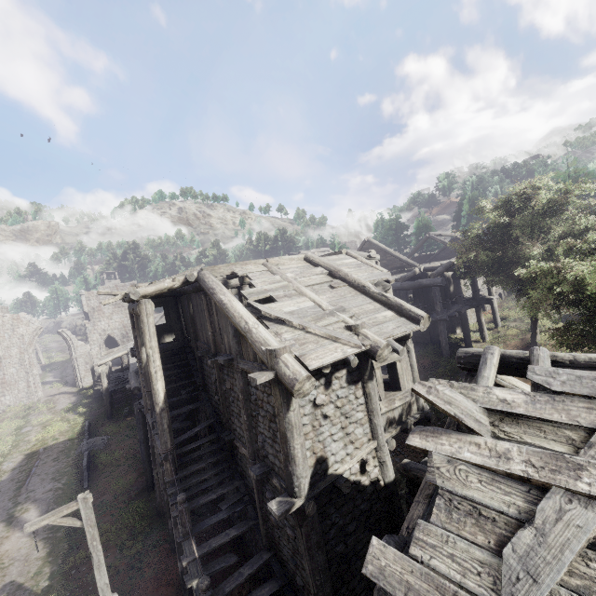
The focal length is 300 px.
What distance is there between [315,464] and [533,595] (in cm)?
500

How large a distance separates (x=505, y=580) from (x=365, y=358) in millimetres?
5512

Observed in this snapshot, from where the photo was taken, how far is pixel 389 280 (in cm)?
1230

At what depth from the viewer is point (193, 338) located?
13.0 m

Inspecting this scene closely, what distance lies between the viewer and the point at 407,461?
24.6 ft

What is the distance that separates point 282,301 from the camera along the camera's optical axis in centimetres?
952

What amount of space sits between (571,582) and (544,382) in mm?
2070

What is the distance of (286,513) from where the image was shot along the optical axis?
642cm

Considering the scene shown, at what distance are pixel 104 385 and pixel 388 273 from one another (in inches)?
989

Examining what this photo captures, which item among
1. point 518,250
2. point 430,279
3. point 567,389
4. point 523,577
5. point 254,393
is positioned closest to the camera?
point 523,577

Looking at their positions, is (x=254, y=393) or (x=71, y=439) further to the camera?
(x=71, y=439)

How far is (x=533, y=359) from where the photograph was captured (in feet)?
14.0

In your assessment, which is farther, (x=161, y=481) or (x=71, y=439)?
(x=71, y=439)

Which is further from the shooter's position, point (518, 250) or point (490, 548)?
point (518, 250)

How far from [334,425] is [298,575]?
4.16 metres

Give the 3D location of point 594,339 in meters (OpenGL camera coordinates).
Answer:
(8.93, -1.25, -8.97)

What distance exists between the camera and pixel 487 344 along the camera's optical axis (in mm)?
20609

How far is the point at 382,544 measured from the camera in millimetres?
3488

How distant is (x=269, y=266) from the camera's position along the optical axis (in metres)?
11.8

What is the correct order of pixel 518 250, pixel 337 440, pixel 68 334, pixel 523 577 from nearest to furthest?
pixel 523 577, pixel 337 440, pixel 518 250, pixel 68 334

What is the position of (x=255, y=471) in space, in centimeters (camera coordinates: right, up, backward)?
(-113, -463, -794)

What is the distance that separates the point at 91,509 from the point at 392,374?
33.0 feet

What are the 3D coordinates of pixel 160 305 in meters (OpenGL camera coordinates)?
(-7.48, -0.43, -16.23)
